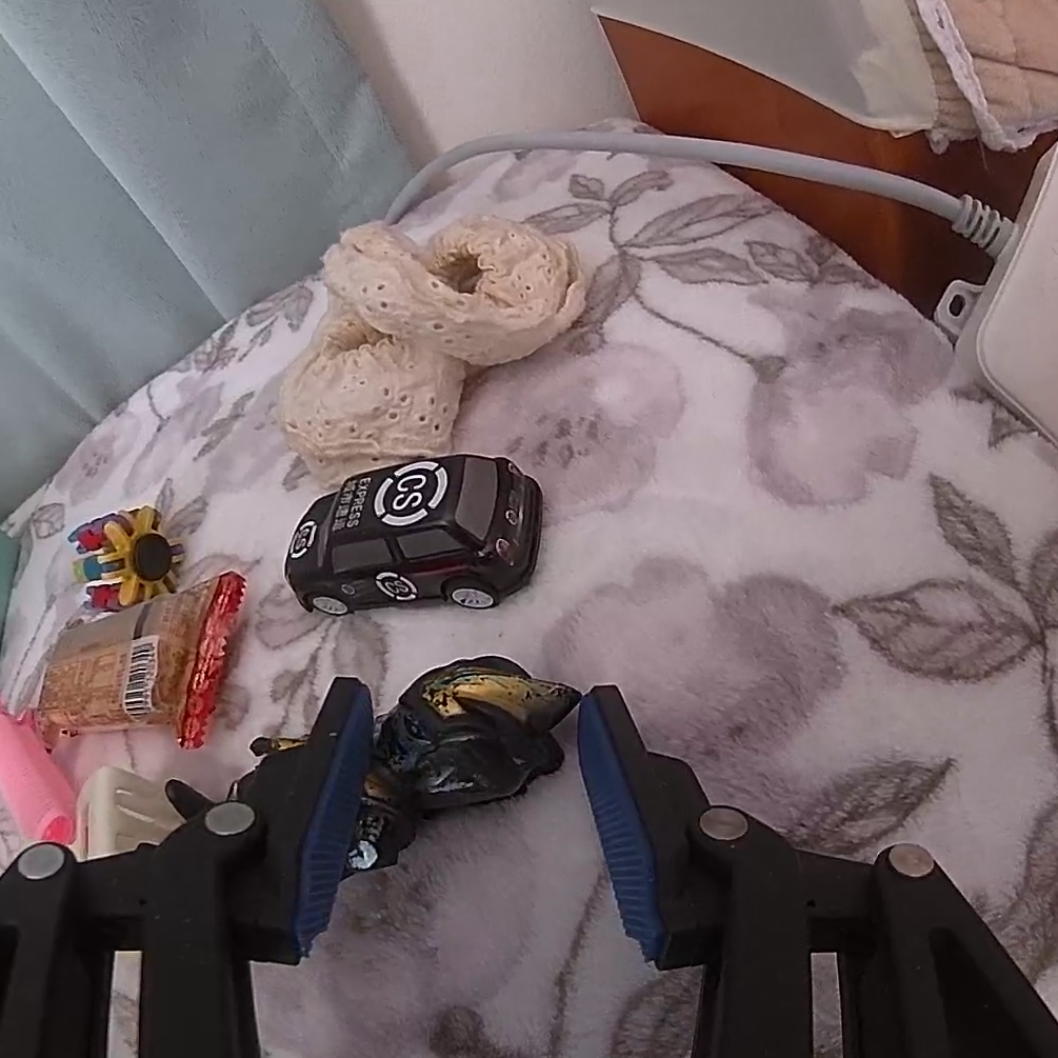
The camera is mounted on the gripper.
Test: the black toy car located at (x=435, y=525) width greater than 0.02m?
Yes.
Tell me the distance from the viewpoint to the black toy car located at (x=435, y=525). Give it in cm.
13.8cm.
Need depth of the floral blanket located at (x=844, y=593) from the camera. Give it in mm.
111mm.
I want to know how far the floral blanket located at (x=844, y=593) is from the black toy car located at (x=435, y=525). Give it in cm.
8.6cm.
